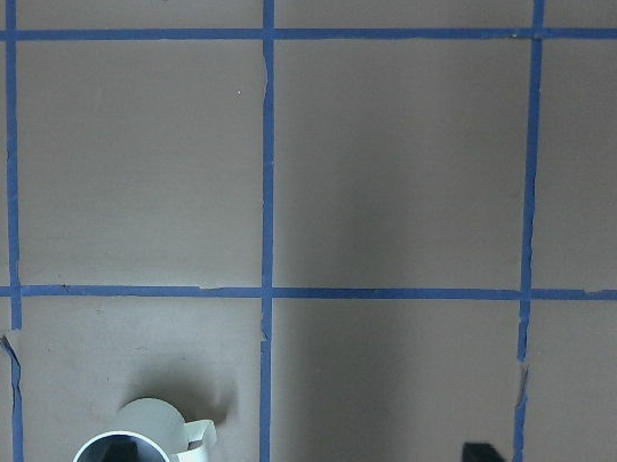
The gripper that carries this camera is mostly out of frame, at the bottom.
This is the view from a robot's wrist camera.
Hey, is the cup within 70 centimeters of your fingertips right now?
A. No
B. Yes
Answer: B. Yes
